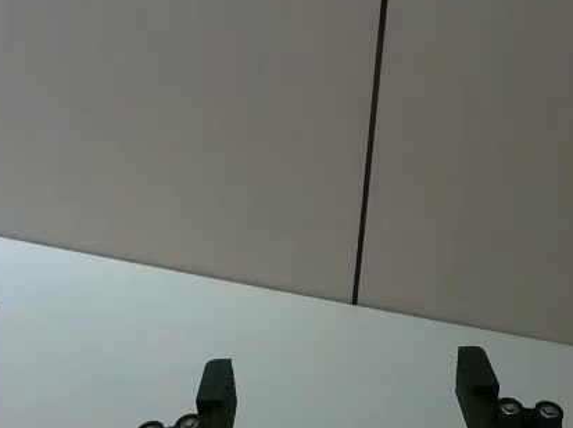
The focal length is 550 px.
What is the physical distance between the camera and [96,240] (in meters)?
0.521

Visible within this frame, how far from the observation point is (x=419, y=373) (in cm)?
39.1

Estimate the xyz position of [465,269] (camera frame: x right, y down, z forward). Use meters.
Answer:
(0.138, 0.043, 0.412)

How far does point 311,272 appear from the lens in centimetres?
46.0

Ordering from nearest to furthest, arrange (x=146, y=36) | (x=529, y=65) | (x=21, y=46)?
1. (x=529, y=65)
2. (x=146, y=36)
3. (x=21, y=46)

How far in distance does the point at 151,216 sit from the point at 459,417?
0.298 metres

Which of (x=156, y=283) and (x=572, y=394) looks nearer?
(x=572, y=394)

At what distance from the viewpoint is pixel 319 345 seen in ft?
1.367

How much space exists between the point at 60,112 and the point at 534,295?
41.0cm

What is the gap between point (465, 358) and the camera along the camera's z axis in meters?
0.159

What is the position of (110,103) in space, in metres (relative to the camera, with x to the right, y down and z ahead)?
(-0.140, -0.089, 0.448)

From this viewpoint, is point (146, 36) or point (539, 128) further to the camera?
point (146, 36)

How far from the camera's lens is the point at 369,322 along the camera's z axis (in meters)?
0.439

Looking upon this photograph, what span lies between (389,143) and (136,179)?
0.219 metres

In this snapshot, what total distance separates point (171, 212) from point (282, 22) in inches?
7.58

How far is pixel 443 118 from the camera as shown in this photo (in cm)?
36.6

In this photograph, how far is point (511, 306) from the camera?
0.414 metres

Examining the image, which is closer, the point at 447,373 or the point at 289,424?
the point at 289,424

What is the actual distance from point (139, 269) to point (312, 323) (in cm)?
17.1

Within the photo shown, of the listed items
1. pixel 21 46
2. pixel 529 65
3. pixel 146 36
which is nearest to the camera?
pixel 529 65

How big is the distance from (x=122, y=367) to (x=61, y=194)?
0.190m

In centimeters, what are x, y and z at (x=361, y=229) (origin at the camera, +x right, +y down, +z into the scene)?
(5.9, 1.2, 42.7)

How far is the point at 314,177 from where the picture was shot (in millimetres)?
419
